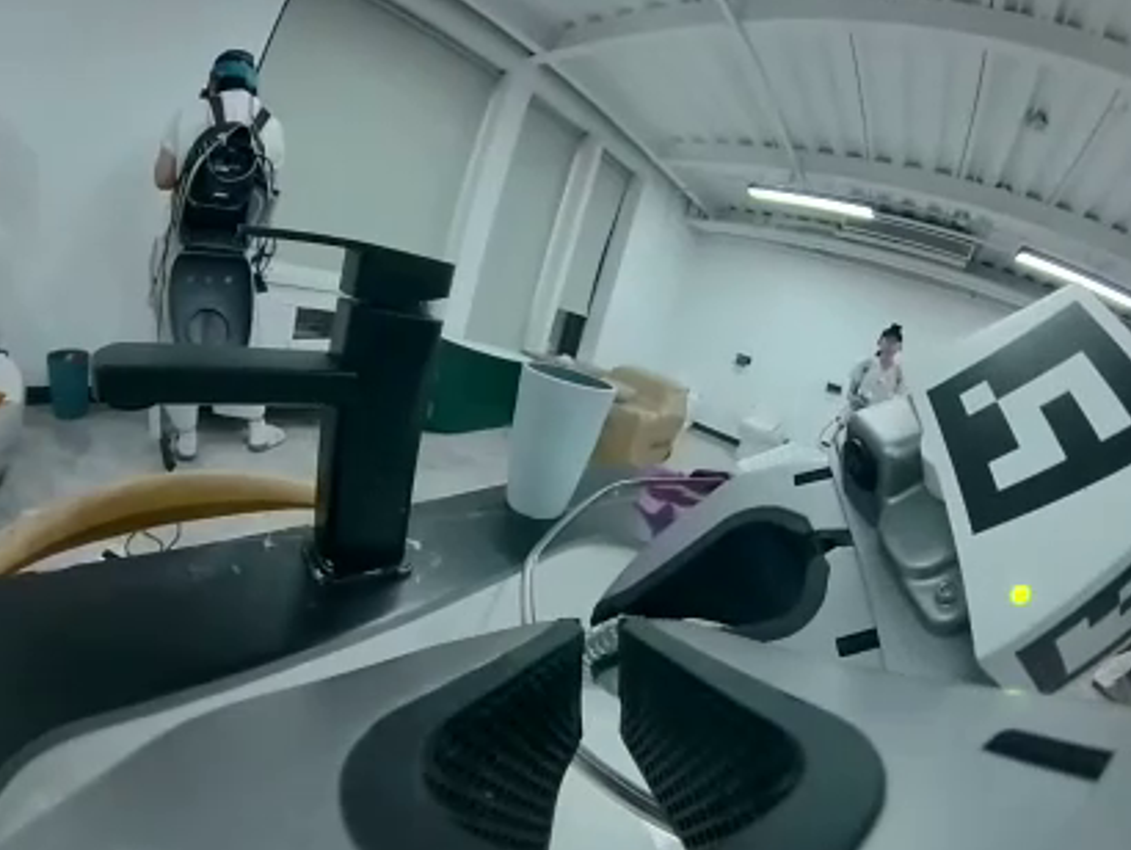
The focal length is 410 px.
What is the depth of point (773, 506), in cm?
14.0
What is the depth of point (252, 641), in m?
0.149
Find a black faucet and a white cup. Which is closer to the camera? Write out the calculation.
Black faucet: at (371, 382), depth ~ 18.0 cm
White cup: at (561, 407), depth ~ 30.8 cm
Depths: 18.0 < 30.8
Closer: black faucet
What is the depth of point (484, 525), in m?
0.310
